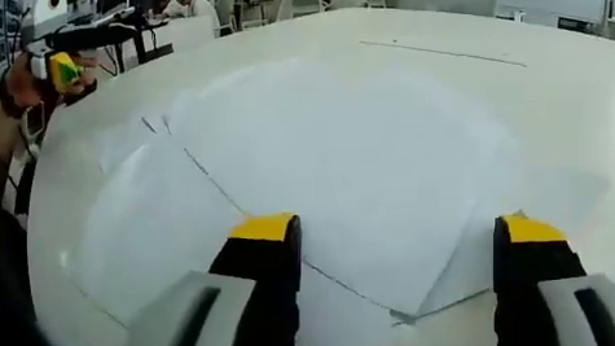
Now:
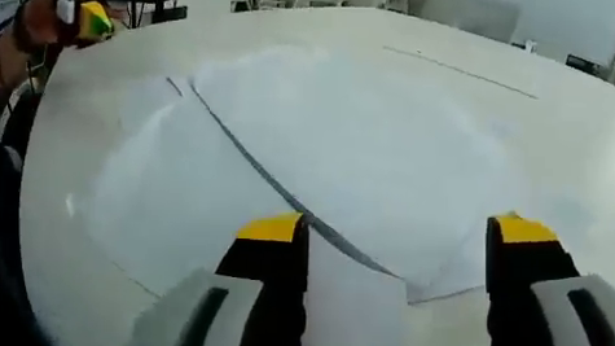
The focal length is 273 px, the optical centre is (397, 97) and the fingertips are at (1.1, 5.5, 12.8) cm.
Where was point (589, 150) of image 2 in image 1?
[590, 112]
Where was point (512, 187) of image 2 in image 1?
[512, 167]
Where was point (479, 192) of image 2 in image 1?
[474, 179]
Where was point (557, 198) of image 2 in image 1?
[563, 169]
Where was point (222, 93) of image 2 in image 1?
[193, 123]
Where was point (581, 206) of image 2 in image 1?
[589, 177]
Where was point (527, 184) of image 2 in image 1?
[529, 161]
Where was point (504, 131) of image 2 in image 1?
[497, 109]
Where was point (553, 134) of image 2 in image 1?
[548, 101]
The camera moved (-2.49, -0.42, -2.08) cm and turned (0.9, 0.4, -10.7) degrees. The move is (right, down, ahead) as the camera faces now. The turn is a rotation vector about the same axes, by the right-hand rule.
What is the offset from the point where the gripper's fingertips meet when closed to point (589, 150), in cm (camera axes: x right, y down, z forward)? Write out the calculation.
In image 1: (590, 112)
Lens distortion: too large to triangulate
Depth ≈ 26.5 cm
Right of the camera ≈ 23.3 cm
Down from the camera ≈ 6.5 cm
Offset = (right, down, depth) − fingertips = (23.3, 6.5, 26.5) − (1.1, 5.5, 12.8) = (22.2, 1.0, 13.7) cm
Between the fingers? no
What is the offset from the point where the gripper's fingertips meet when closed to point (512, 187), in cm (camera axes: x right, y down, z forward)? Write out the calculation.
In image 1: (512, 167)
Lens distortion: too large to triangulate
Depth ≈ 18.7 cm
Right of the camera ≈ 8.8 cm
Down from the camera ≈ 6.9 cm
Offset = (right, down, depth) − fingertips = (8.8, 6.9, 18.7) − (1.1, 5.5, 12.8) = (7.7, 1.4, 5.9) cm
Between the fingers? no
